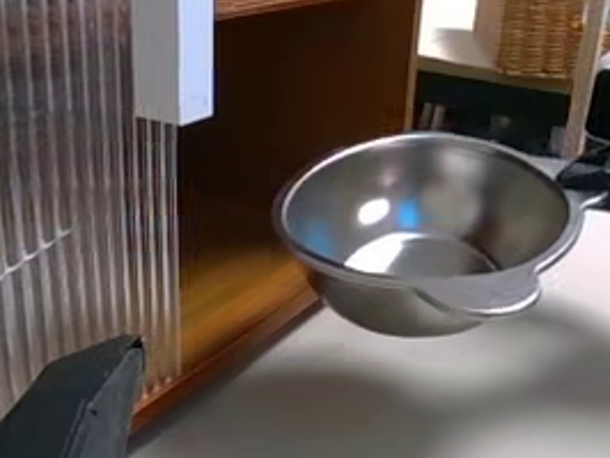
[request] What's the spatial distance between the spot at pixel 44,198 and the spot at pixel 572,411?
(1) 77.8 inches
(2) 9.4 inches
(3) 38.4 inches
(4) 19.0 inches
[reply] 2
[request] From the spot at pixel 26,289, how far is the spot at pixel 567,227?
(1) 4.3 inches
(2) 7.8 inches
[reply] 2
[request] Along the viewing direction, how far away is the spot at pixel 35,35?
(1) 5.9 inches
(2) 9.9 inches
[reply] 2
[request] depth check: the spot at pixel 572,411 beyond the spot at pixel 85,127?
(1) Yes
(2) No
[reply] 1
